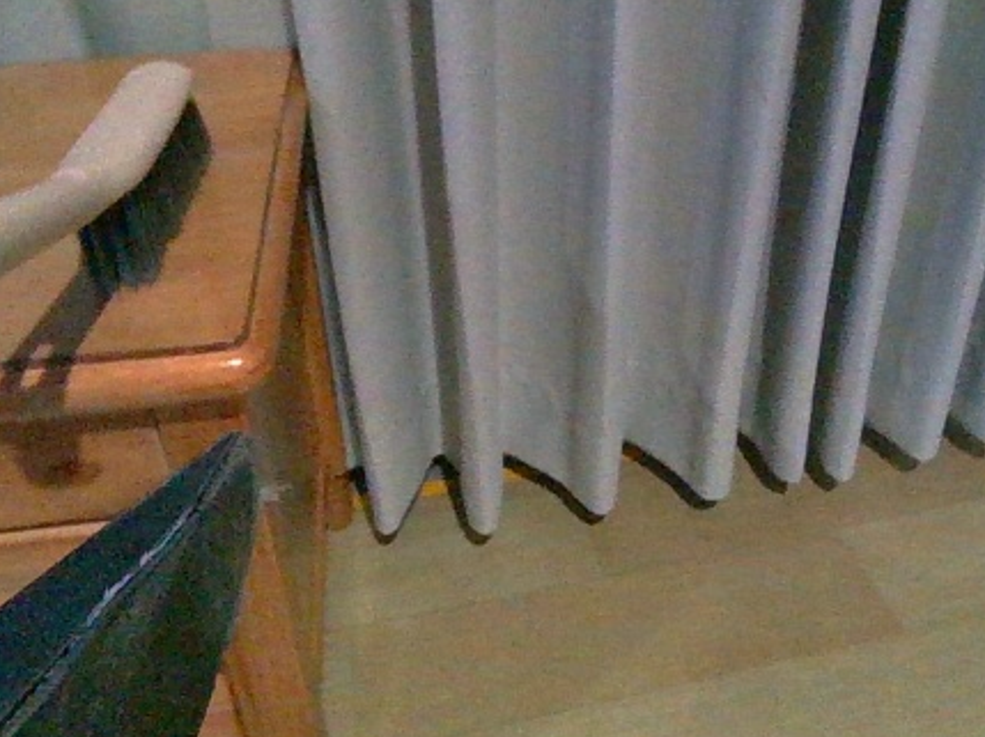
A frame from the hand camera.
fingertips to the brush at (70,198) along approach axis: 0.268 m.
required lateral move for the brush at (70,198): Left.
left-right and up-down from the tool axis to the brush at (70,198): 0.210 m to the left, 0.098 m down.
